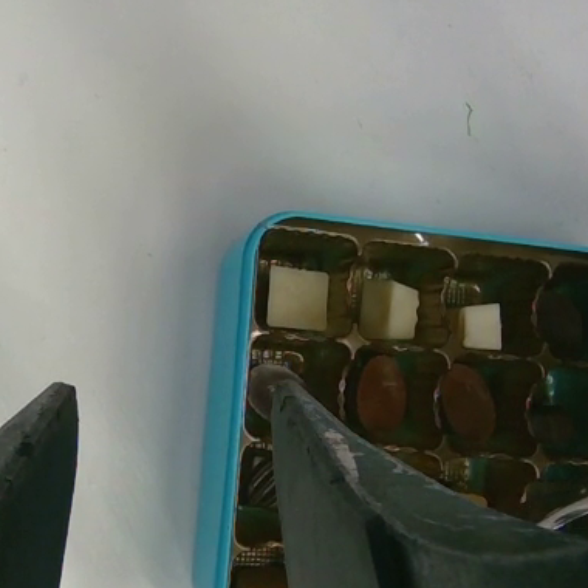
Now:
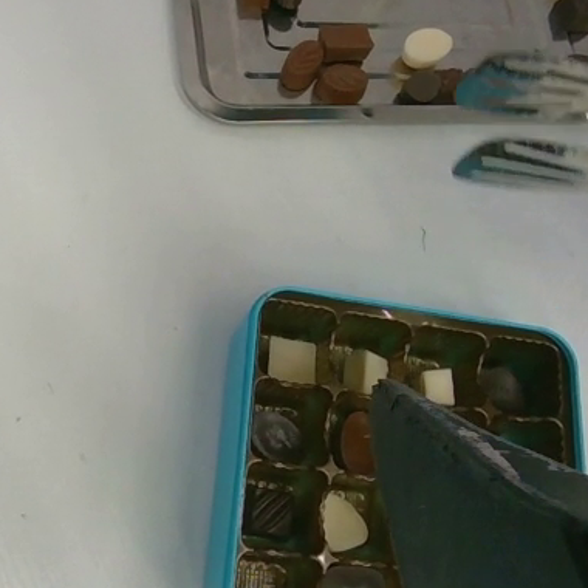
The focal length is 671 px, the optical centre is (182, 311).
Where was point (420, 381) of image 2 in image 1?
[458, 319]
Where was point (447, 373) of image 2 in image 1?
[494, 310]
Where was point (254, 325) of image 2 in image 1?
[250, 260]
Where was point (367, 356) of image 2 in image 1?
[394, 289]
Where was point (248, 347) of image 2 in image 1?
[242, 287]
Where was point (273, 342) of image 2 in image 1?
[274, 273]
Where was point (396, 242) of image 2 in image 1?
[433, 124]
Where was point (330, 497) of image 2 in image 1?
hidden
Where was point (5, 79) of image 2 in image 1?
out of view
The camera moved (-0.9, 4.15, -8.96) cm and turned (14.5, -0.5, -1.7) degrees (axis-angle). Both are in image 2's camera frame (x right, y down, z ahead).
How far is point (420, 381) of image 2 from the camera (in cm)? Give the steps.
Same point in image 1: (458, 319)
Lens distortion: small
Corrected for the turn = (458, 319) rotated by (-14.5, 0.5, 1.7) degrees = (473, 502)
Disparity in y = 502 − 381 = 121 px
Pixels from centre = 502 − 311 = 191 px
Depth = (focal length × move down − pixels from centre × move ahead) ÷ disparity = (671 × 4.15 − 191 × (-8.96)) ÷ 121 = (2784.65 − (-1711.36)) ÷ 121 = 4496.01 ÷ 121 = 37.2 cm
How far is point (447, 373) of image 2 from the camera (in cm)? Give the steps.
Same point in image 1: (494, 310)
Lens distortion: small
Corrected for the turn = (494, 310) rotated by (-14.5, 0.5, 1.7) degrees = (509, 494)
Disparity in y = 494 − 373 = 121 px
Pixels from centre = 494 − 311 = 183 px
Depth = (focal length × move down − pixels from centre × move ahead) ÷ disparity = (671 × 4.15 − 183 × (-8.96)) ÷ 121 = (2784.65 − (-1639.68)) ÷ 121 = 4424.33 ÷ 121 = 36.6 cm
